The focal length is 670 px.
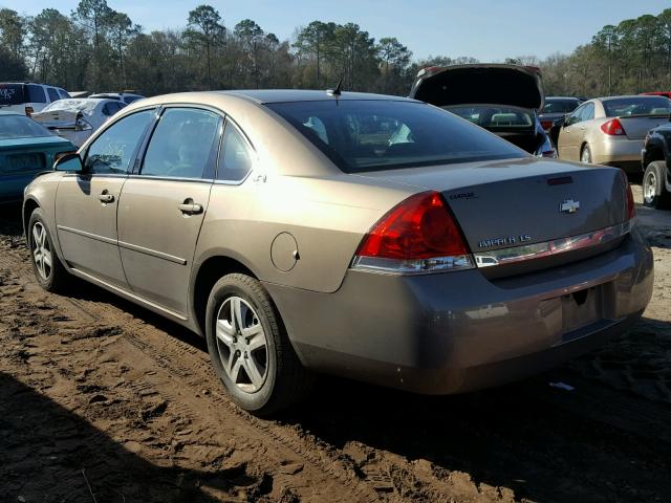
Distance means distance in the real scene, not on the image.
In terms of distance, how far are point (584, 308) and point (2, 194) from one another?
7911 mm

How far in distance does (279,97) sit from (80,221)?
1.94 m

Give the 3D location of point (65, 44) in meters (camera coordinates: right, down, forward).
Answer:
(-30.17, -23.14, 74.44)

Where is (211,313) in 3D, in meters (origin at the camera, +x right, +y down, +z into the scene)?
(-0.65, 0.33, 3.47)

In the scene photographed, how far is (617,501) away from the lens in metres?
2.58

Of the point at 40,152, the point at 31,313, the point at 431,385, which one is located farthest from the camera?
the point at 40,152

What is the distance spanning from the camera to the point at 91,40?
78438 mm

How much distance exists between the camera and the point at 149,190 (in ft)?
13.1

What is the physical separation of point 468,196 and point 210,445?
1626mm

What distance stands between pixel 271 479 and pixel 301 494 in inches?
6.9

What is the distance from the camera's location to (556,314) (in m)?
2.75

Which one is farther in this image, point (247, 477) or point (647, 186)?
point (647, 186)

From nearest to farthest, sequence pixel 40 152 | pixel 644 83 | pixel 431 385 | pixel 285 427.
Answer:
pixel 431 385
pixel 285 427
pixel 40 152
pixel 644 83

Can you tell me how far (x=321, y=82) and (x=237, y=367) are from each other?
76.6 m

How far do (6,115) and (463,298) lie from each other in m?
9.40

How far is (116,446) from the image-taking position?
3055 millimetres

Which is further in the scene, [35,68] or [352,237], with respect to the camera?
[35,68]

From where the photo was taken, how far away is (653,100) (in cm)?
1228

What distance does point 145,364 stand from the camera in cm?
408

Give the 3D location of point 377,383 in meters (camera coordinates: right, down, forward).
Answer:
(0.18, 0.55, 2.77)

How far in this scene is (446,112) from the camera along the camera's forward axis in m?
4.17

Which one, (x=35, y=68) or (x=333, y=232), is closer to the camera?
(x=333, y=232)

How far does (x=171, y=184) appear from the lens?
12.6 feet
